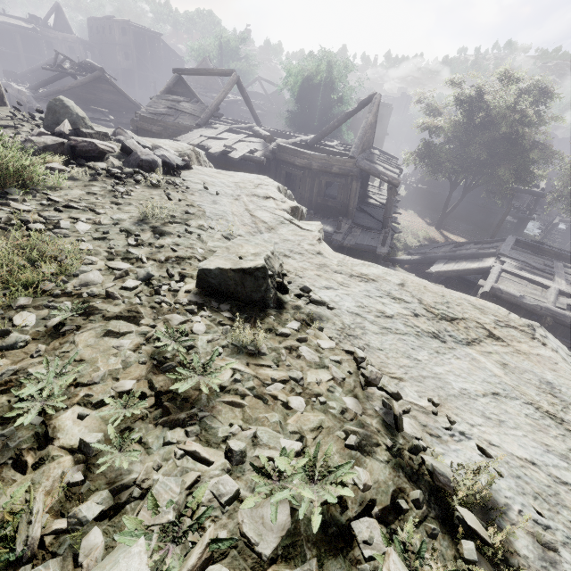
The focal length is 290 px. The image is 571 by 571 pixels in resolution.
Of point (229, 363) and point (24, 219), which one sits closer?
point (229, 363)

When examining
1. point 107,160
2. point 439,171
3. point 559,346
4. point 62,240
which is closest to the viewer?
point 62,240

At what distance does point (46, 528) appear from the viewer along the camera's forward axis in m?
1.07

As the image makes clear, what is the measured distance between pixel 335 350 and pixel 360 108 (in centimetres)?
1829

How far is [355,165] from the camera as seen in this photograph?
1468 cm

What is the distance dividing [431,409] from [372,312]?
41.7 inches

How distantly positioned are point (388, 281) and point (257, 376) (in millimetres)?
2075

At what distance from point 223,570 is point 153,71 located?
6053 cm

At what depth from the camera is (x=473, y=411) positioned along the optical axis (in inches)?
80.0

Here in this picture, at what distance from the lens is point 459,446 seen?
5.90 feet

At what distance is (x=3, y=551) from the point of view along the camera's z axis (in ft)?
3.12

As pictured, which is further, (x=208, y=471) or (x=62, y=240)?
(x=62, y=240)

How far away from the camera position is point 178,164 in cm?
641

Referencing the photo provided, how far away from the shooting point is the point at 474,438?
72.6 inches

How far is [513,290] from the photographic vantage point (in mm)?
12516

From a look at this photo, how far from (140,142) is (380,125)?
113 ft

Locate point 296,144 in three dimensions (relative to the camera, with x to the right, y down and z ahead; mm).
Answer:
(686, -8699, 17562)

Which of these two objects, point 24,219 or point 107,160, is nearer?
point 24,219

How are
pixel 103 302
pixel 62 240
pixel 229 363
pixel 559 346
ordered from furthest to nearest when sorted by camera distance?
pixel 559 346, pixel 62 240, pixel 103 302, pixel 229 363

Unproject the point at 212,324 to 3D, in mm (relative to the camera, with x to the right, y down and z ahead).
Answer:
(-563, 301, 2211)

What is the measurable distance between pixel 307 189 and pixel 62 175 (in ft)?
42.9

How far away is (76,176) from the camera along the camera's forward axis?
14.2ft

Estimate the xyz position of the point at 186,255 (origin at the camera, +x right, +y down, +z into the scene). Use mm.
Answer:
(-1028, -312, 2977)
